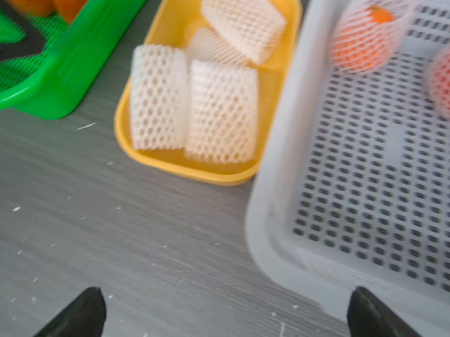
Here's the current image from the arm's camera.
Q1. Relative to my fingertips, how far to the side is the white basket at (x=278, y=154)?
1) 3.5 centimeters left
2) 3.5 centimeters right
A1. 2)

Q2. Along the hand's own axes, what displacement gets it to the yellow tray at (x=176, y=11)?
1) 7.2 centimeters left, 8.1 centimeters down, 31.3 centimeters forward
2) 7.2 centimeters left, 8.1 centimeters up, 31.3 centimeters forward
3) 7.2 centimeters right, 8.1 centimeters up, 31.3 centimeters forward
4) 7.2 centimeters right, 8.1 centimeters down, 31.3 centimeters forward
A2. 2)

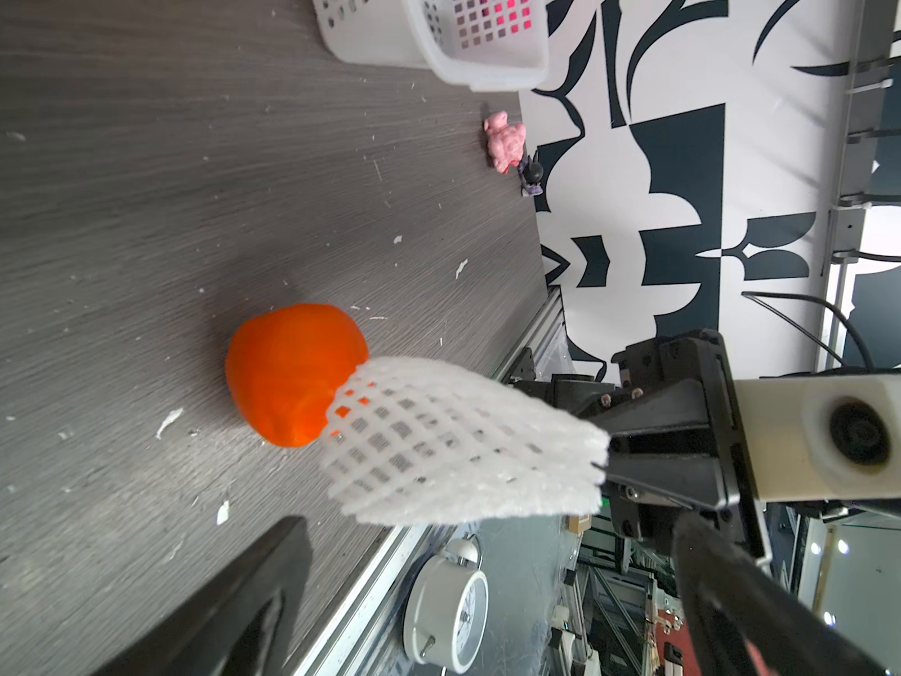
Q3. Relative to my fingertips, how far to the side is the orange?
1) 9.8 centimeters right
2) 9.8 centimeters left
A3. 2)

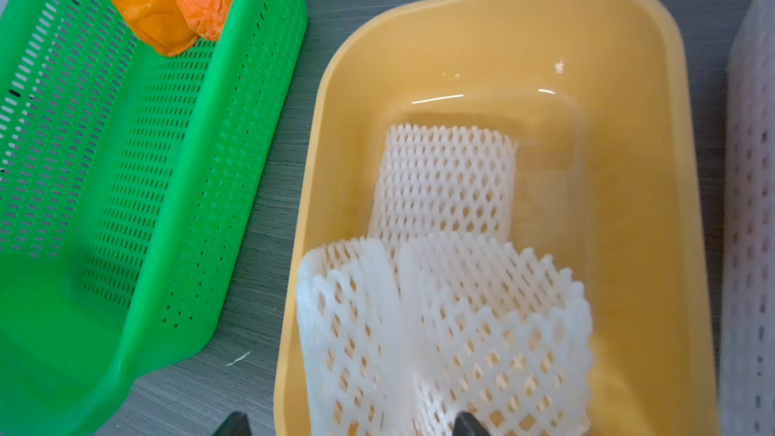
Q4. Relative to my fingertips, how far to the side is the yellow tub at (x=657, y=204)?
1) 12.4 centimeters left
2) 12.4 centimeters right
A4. 2)

